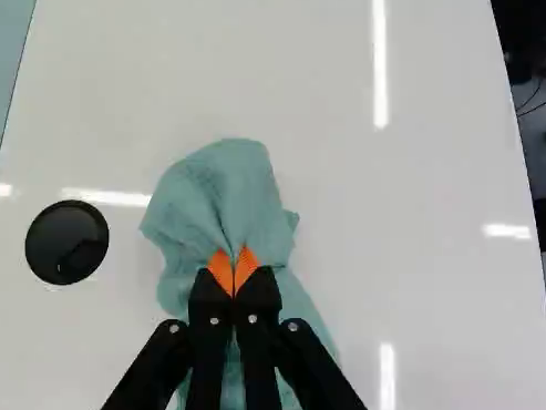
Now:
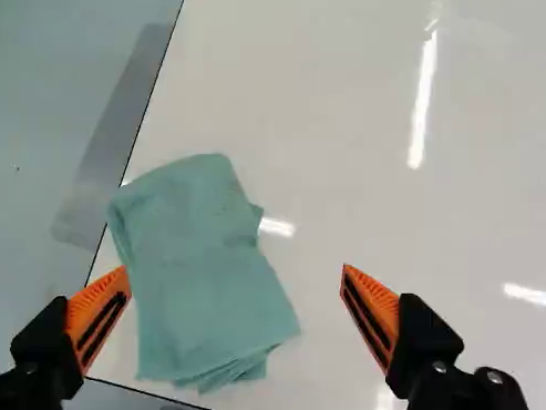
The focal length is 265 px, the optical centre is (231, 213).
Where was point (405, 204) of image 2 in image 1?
[303, 179]
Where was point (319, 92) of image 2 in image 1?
[197, 69]
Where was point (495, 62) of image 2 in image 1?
[391, 0]
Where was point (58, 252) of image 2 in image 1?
hidden
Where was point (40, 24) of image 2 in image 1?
out of view
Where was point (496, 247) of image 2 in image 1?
[407, 209]
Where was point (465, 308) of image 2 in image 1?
[379, 282]
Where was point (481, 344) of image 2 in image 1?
[400, 318]
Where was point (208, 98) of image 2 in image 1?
[74, 97]
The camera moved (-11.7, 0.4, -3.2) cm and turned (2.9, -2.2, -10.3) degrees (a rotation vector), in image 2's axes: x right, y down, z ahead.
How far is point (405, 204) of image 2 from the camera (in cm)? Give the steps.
Same point in image 1: (303, 179)
Lens distortion: small
Without the rotation = (303, 179) rotated by (-2.9, 2.2, 10.3) degrees = (317, 207)
Disparity in x = 317 - 405 = -88 px
Pixels from centre = 317 - 231 = 86 px
Depth = (focal length × move right - pixels from centre × move ahead) / disparity = (265 × (-11.7) - 86 × (-3.2)) / (-88) = (-3100.5 - (-275.2)) / (-88) = -2825.3 / (-88) = 32.1 cm
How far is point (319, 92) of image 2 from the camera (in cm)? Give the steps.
Same point in image 1: (197, 69)
Lens distortion: small
Without the rotation = (197, 69) rotated by (-2.9, 2.2, 10.3) degrees = (232, 83)
Disparity in x = 232 - 319 = -87 px
Pixels from centre = 232 - 231 = 1 px
Depth = (focal length × move right - pixels from centre × move ahead) / disparity = (265 × (-11.7) - 1 × (-3.2)) / (-87) = (-3100.5 - (-3.2)) / (-87) = -3097.3 / (-87) = 35.6 cm
